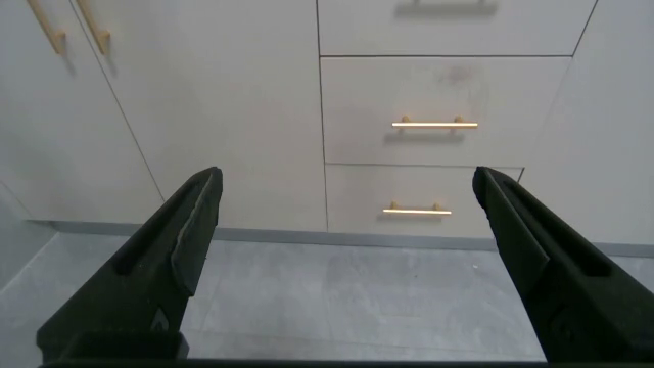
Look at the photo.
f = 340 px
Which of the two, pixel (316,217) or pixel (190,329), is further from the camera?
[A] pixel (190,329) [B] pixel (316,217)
[B] pixel (316,217)
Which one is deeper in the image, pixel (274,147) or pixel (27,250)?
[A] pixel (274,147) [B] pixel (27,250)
[B] pixel (27,250)
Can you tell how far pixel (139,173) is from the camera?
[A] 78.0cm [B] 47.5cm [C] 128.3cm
[A] 78.0cm
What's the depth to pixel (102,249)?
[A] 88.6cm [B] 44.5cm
[A] 88.6cm
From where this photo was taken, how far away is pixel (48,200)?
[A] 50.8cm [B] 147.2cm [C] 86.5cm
[C] 86.5cm
